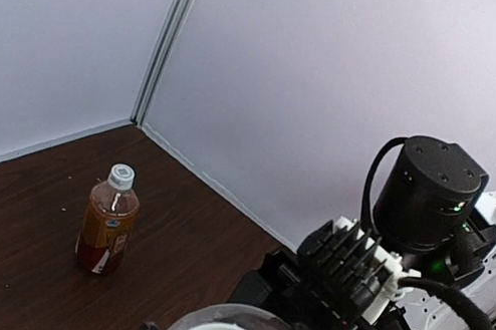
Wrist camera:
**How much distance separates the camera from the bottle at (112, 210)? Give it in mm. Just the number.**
410

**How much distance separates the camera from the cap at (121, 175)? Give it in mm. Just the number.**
402

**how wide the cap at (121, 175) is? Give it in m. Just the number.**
0.03

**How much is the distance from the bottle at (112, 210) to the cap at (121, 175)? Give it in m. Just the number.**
0.05

